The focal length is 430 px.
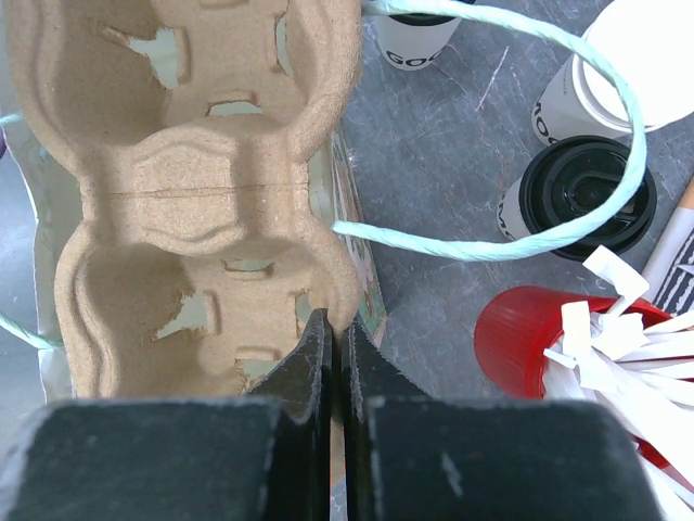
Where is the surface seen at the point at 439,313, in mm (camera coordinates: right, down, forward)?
(92, 50, 412)

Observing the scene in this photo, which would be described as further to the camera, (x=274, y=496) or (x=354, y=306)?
(x=354, y=306)

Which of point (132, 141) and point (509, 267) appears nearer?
point (132, 141)

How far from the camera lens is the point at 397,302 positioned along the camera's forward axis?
414 mm

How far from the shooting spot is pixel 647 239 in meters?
0.401

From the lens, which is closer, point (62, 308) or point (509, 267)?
point (62, 308)

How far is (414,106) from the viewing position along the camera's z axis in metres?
0.411

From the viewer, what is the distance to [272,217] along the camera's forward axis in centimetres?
12.4

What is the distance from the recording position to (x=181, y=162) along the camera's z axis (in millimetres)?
120

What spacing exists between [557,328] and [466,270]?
15.3 centimetres

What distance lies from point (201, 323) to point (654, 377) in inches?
11.02

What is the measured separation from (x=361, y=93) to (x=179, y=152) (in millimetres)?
328

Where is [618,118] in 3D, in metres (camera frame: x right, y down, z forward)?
(0.183, -0.095, 0.281)

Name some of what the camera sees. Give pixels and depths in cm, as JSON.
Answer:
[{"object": "black-lidded takeout cup", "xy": [586, 195], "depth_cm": 28.6}]

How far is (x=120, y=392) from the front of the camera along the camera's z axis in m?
0.147

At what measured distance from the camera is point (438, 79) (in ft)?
1.343

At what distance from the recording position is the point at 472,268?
1.345 ft

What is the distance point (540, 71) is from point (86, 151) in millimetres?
413
